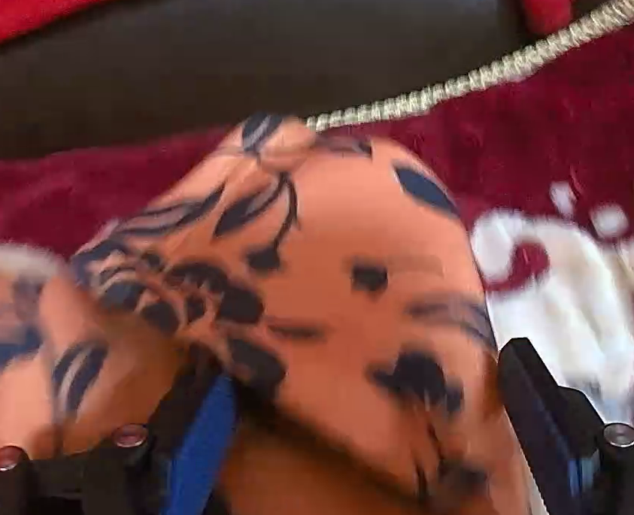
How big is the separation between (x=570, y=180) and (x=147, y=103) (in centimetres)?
22.4

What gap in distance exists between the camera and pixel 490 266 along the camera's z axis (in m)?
0.192

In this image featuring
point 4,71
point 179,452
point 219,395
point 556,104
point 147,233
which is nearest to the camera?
point 179,452

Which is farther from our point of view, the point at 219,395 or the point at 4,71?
the point at 4,71

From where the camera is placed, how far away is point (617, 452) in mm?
62

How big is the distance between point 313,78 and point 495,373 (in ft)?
0.566

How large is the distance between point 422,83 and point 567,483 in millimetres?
216

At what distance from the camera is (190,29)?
19.7 cm

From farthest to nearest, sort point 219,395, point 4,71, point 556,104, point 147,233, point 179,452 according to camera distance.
point 556,104
point 4,71
point 147,233
point 219,395
point 179,452

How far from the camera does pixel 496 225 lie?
0.206m

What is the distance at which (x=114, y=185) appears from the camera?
0.666ft

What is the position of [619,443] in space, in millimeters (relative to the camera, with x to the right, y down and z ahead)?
(52, 35, 64)

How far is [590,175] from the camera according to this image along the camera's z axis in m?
0.215

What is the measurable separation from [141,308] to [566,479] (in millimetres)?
105

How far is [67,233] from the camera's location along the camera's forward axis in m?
0.185

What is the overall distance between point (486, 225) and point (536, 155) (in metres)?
0.062

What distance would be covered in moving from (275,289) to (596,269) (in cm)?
16.2

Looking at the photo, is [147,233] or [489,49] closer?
[147,233]

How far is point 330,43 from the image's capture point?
0.214m

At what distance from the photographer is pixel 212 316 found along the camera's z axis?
0.368 ft

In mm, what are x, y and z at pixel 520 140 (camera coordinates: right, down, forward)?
(113, -65, 233)

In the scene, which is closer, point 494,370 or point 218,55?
point 494,370

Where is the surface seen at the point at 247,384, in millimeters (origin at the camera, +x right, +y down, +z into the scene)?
(-16, 29, 101)
